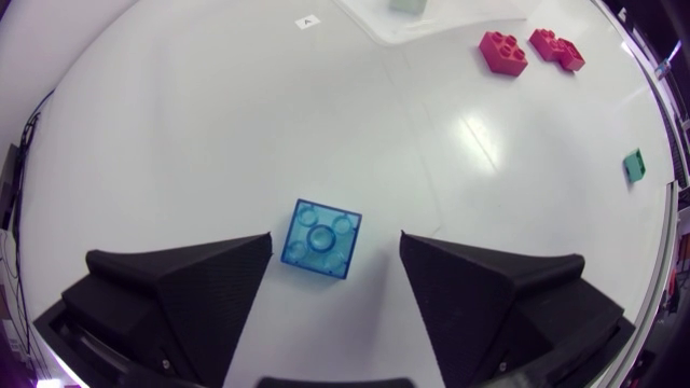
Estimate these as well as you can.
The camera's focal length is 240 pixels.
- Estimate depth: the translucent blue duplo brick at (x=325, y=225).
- Approximately 108 millimetres.
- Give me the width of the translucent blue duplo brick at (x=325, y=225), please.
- Approximately 30 millimetres.
